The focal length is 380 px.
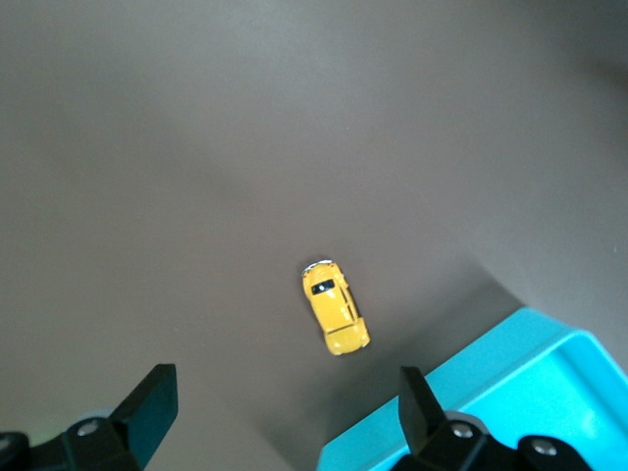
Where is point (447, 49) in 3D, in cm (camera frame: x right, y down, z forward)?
(13.6, -19.5, 39.1)

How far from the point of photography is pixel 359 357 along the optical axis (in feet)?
1.45

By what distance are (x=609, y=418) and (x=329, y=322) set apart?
337 millimetres

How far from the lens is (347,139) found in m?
0.41

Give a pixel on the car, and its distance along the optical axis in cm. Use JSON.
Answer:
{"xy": [334, 307], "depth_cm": 40.2}

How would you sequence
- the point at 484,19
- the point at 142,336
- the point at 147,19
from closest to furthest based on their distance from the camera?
the point at 484,19, the point at 147,19, the point at 142,336

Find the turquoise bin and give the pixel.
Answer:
(491, 393)

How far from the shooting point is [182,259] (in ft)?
1.45

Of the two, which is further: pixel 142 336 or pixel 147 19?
pixel 142 336

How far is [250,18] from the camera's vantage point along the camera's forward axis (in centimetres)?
40.2

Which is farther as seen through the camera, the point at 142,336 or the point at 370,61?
the point at 142,336

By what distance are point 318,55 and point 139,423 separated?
38.3 cm

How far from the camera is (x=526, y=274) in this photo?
414 mm

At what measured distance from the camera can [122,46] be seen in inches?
16.37

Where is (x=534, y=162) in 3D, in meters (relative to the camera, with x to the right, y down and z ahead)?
(0.231, -0.079, 0.399)

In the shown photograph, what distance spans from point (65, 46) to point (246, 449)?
1.698 ft

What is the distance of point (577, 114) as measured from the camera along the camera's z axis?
1.279 ft

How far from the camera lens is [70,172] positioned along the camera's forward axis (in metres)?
0.44

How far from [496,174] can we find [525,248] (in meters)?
0.09
